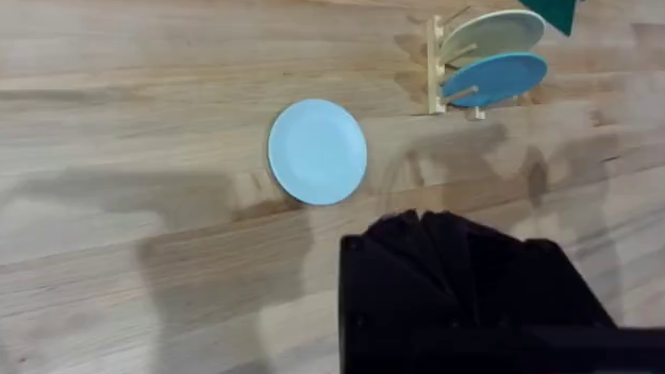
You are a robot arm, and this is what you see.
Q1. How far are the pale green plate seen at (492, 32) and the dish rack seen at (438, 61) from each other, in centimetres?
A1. Just about 6.7 centimetres.

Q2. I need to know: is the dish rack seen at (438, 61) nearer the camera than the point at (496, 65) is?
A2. no

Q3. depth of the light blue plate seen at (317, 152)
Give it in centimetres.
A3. 42.0 centimetres, roughly.

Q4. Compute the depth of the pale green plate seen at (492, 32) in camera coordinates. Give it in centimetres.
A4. The camera is 44.5 centimetres from the pale green plate seen at (492, 32).

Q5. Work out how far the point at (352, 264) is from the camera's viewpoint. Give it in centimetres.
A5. 15.2 centimetres from the camera.

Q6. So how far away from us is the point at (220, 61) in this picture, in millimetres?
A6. 388 millimetres, roughly.

